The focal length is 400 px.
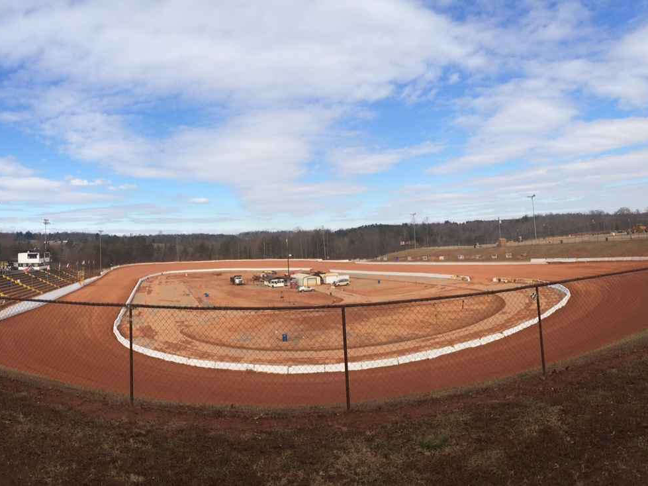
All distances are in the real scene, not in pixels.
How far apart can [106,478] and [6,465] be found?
109 cm

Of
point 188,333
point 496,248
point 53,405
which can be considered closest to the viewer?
point 53,405

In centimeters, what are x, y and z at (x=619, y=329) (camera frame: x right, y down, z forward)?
(1225, 360, 1681)

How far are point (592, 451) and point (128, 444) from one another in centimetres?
502

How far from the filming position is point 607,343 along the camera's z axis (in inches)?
549

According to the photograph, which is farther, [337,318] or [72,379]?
[337,318]

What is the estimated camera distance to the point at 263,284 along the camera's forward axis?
52.2 metres

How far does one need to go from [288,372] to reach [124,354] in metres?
8.15

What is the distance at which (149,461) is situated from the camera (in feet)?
13.6

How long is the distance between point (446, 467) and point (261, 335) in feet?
58.8

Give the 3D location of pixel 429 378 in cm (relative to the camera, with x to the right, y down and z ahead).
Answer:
(340, 439, 1294)

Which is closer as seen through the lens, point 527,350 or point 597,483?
point 597,483

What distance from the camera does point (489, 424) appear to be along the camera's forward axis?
16.1 feet

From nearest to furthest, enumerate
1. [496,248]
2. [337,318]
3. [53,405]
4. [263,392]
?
[53,405] < [263,392] < [337,318] < [496,248]

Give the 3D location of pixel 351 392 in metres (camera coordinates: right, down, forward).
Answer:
(0.80, 4.39, 11.62)

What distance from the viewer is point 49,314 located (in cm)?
2689

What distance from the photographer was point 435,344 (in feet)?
57.5

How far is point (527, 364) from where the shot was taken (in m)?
13.4

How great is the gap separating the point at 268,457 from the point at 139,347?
638 inches

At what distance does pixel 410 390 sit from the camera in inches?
452

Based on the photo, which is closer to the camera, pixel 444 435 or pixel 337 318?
pixel 444 435

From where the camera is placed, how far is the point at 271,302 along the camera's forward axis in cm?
3495

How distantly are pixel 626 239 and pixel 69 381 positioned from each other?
68706mm
